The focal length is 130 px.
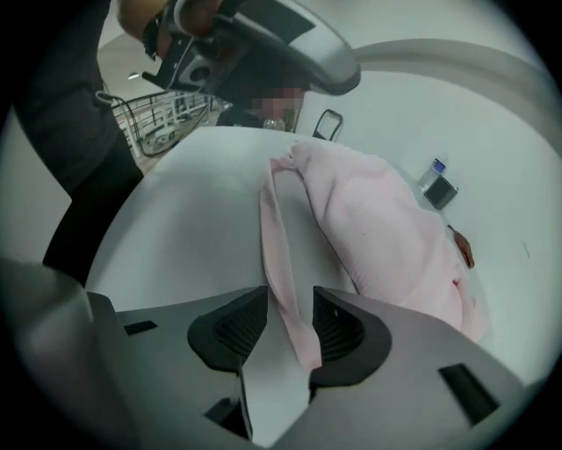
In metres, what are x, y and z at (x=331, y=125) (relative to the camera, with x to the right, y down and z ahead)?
(0.506, -1.091, 1.235)

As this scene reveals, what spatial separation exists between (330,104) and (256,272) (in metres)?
1.96

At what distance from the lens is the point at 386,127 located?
641mm

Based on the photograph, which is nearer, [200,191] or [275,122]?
[200,191]

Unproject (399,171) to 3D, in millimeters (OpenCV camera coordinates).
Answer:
(556, -255, 511)

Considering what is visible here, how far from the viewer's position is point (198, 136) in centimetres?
30.1

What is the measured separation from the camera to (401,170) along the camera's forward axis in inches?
21.69

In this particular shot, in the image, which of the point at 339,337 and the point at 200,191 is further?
the point at 200,191

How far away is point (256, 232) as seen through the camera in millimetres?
151

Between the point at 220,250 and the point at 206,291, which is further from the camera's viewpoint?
the point at 220,250

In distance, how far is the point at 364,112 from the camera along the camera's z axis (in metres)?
0.80

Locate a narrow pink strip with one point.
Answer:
(278, 255)

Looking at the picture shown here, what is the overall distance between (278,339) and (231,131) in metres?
0.50

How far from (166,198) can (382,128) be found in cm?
116.8

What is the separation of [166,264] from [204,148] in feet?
0.89

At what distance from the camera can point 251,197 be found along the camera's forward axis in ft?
0.60

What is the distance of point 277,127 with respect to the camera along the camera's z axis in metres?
1.31

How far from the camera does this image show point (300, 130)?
184.1 centimetres
